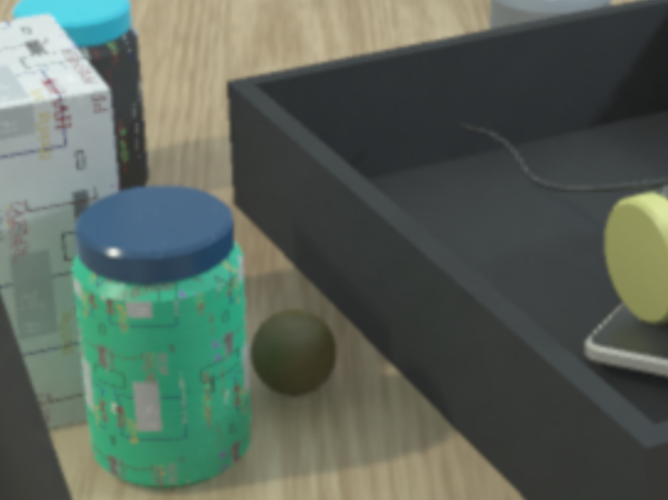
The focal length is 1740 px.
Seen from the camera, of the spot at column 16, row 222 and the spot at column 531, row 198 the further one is the spot at column 531, row 198.
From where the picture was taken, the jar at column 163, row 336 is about 69.8 centimeters away.
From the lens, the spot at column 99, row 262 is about 69.3 centimeters away.
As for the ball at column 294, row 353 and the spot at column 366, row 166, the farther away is the spot at column 366, row 166.
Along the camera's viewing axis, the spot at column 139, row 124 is 97.5 centimeters out.
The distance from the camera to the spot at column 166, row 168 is 102.7 centimeters.
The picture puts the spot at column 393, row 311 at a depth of 80.9 centimeters.
